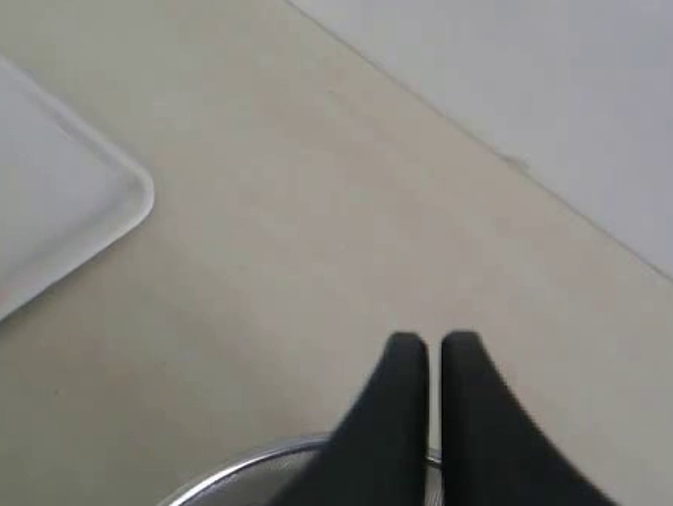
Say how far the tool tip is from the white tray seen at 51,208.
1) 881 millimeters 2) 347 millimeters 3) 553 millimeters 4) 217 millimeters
2)
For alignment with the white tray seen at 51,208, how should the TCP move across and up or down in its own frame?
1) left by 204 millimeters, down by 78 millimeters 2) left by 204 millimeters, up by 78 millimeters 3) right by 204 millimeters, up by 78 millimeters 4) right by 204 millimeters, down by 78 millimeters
1)
